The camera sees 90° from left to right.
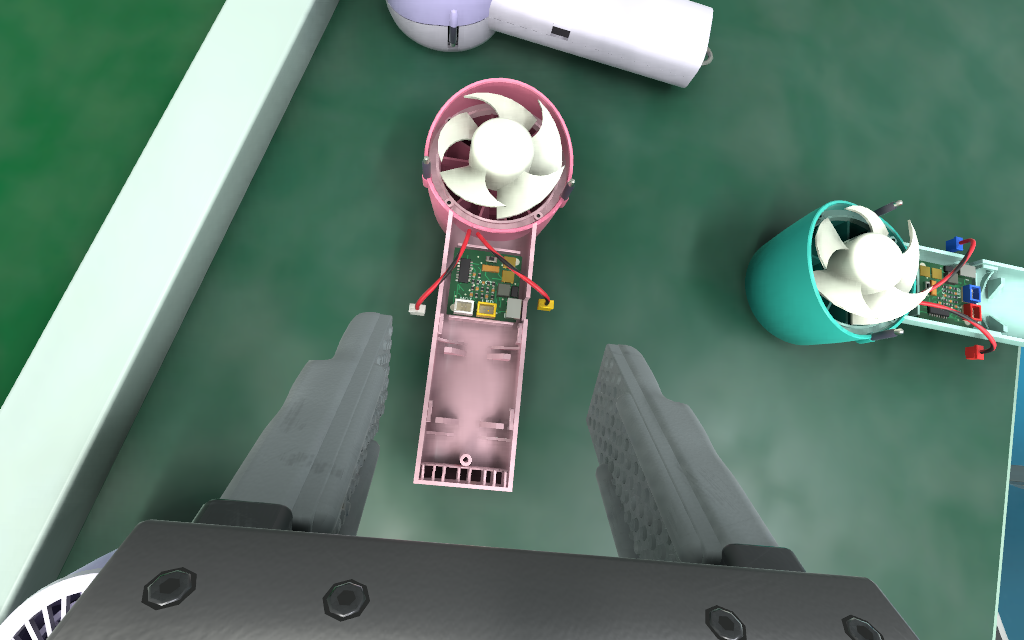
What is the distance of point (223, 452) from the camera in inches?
8.37

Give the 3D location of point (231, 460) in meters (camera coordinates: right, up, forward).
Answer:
(-0.116, -0.058, 0.212)

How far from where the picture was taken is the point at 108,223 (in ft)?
0.67

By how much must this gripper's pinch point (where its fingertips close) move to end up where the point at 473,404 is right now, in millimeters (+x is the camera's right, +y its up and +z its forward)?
(-10, -19, 51)

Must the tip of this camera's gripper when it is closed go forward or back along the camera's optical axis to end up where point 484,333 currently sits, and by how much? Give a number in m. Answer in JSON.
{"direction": "forward", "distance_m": 0.057}

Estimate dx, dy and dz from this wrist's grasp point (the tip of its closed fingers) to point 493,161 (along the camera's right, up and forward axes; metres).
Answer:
(-0.002, 0.076, 0.045)

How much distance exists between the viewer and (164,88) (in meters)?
0.24

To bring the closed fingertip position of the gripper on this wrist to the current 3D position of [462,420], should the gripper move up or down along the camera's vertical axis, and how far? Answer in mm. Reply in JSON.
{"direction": "down", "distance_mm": 25}

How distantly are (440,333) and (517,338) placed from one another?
30 millimetres

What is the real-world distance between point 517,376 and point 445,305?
0.04 meters

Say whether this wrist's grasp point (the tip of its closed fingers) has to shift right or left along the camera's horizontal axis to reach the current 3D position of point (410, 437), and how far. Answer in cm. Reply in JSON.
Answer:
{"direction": "left", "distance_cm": 3.9}

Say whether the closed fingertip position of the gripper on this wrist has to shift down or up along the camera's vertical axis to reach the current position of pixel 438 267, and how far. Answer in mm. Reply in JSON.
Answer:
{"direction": "up", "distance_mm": 40}

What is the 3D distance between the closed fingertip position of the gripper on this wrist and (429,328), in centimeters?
8.8

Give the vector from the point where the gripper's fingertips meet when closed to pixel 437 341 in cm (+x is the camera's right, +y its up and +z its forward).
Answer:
(-2.4, 0.7, 4.9)

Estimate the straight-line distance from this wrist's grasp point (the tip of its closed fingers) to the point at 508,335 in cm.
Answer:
5.8

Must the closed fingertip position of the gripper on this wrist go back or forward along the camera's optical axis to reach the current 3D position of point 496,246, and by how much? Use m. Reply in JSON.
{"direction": "forward", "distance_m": 0.065}

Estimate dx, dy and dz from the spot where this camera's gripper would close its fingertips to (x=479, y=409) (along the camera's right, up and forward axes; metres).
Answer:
(-0.008, -0.021, 0.051)

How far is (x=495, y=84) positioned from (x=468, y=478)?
0.16 metres

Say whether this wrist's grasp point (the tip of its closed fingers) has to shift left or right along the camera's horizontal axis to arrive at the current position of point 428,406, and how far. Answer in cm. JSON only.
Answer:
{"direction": "left", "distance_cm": 2.6}

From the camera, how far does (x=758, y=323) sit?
10.10 inches
